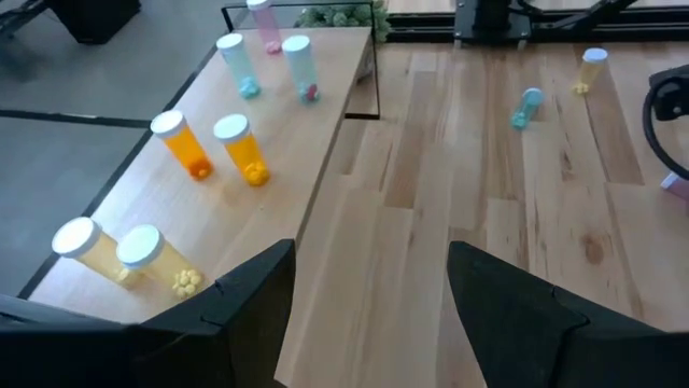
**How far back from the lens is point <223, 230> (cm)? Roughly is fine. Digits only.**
28

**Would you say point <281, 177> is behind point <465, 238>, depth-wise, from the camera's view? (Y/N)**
N

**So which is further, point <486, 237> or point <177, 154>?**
point <486, 237>

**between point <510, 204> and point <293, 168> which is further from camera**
point <510, 204>

